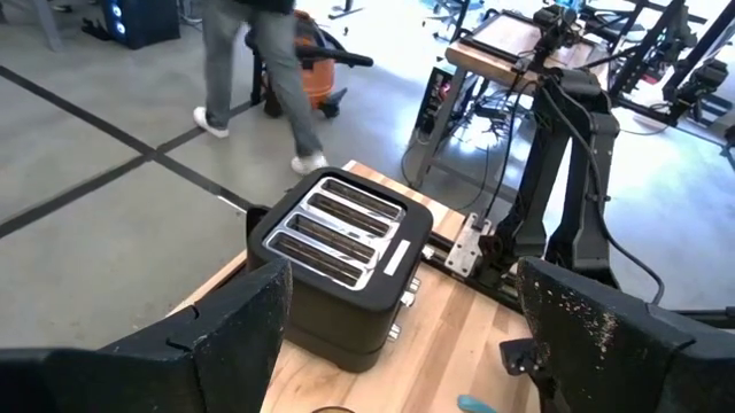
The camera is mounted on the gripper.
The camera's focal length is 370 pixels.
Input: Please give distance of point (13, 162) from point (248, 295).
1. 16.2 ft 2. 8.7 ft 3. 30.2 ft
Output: 2.
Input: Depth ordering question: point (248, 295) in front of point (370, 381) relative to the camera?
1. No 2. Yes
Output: 2.
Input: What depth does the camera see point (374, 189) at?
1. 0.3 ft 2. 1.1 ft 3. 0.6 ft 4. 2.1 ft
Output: 4.
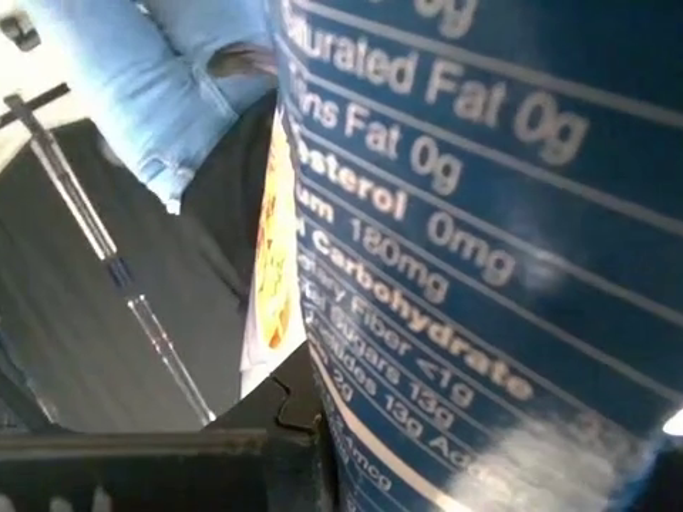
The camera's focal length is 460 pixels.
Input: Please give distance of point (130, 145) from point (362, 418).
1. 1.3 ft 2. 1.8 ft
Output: 2.
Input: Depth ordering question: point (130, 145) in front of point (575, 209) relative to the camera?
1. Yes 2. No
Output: 2.
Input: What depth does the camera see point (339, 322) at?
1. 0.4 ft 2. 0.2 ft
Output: 2.
